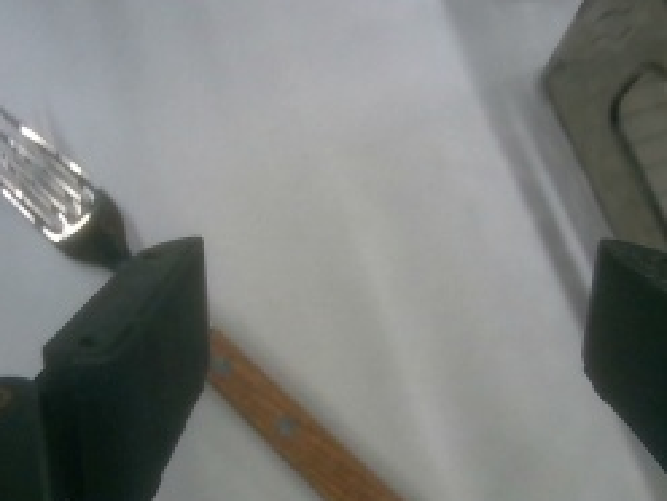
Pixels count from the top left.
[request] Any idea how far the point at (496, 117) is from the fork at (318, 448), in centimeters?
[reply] 13.1 centimeters
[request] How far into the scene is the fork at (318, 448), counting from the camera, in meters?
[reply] 0.184 meters
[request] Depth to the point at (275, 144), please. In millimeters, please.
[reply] 210 millimeters
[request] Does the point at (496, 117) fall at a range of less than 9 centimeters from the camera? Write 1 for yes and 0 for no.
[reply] 0
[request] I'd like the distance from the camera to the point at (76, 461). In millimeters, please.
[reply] 64 millimeters
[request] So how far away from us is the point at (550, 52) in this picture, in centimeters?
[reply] 21.6 centimeters
